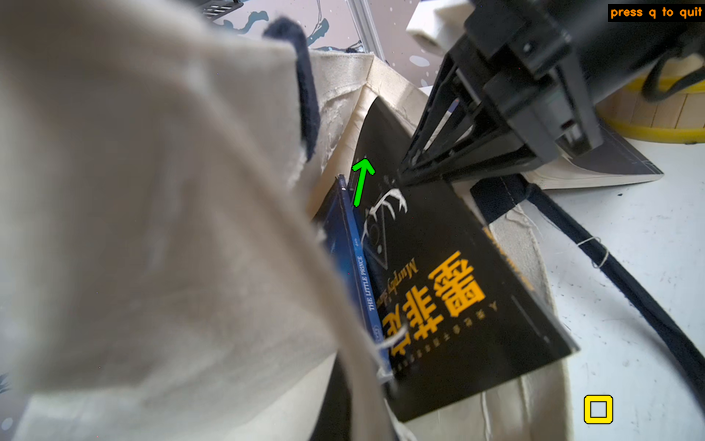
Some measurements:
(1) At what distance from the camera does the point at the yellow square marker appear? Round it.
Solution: 7 in
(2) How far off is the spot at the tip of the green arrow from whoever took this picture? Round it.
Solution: 9 in
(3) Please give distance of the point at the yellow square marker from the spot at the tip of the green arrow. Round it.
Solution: 10 in
